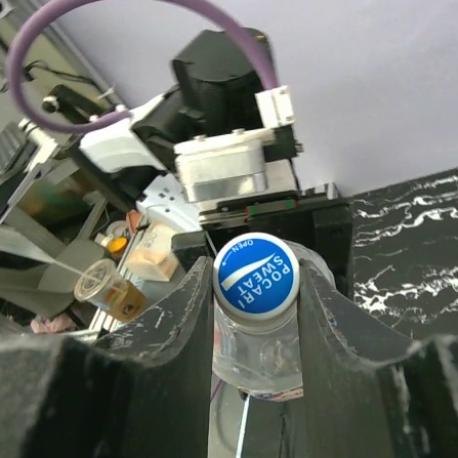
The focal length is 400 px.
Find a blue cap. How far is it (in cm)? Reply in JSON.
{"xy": [255, 267], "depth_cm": 12.7}
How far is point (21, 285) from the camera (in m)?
1.922
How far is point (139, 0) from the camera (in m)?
0.634
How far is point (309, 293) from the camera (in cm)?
10.5
